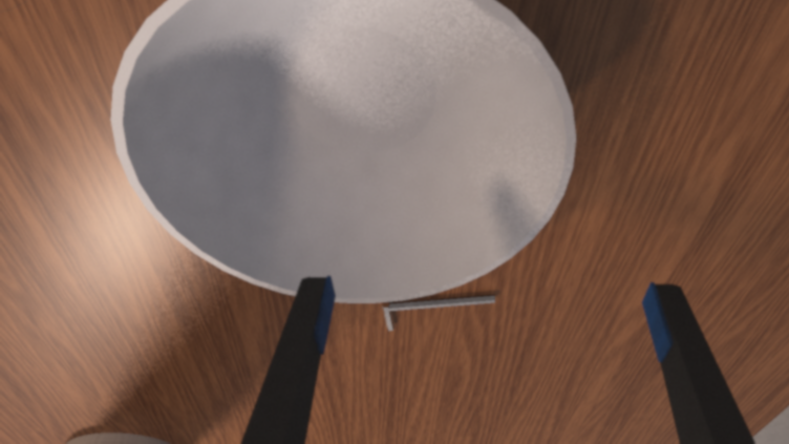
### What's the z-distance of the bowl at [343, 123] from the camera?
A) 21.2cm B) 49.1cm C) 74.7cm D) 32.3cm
A)

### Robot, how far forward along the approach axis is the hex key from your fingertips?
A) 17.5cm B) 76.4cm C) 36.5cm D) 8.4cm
D)

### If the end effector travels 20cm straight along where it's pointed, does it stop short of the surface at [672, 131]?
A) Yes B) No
B)

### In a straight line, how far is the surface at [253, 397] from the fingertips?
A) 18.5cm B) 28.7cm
B)

